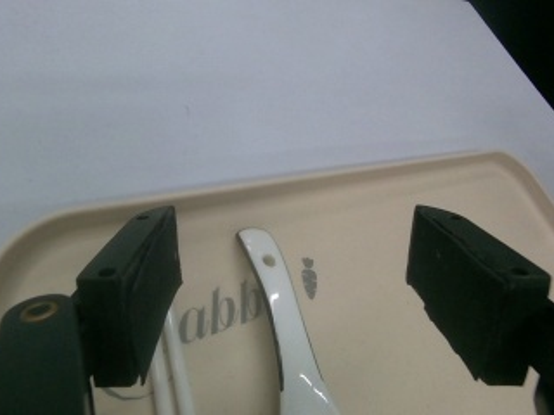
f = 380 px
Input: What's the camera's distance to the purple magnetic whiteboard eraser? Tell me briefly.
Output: I can't spot any purple magnetic whiteboard eraser.
Input: How much distance separates the camera from the spot at pixel 274,177? Tell me briefly.
Output: Somewhere near 19.9 centimetres.
Input: Please compute the straight-line distance between the chopsticks @ 175,367 and the spot at pixel 348,16. Tell me briefly.
Output: Best guess: 31.9 centimetres.
Input: spoon handle visible?
Output: Yes
